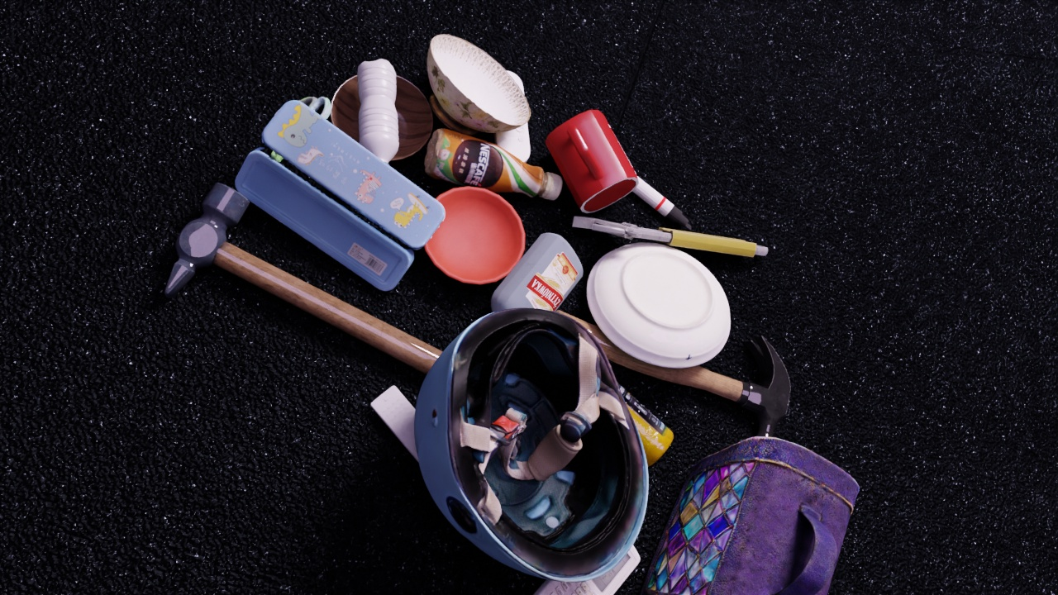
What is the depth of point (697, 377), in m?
0.890
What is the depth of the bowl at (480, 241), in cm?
88.8
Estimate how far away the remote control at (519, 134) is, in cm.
96.9
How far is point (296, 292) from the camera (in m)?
0.794
